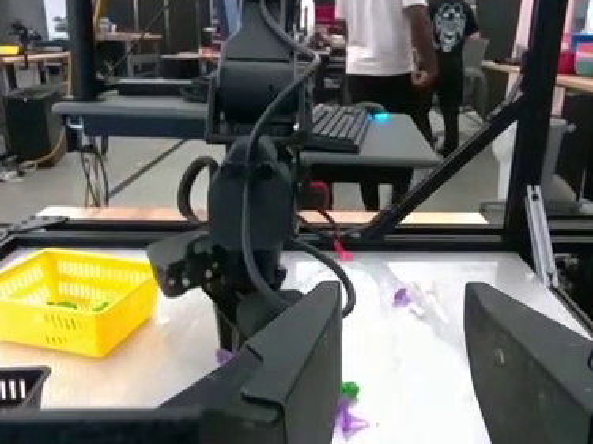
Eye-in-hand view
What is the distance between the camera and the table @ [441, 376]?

approx. 46.7 centimetres

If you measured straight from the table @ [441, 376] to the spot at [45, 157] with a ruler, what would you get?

approx. 442.8 centimetres

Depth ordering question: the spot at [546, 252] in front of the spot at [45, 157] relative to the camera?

yep

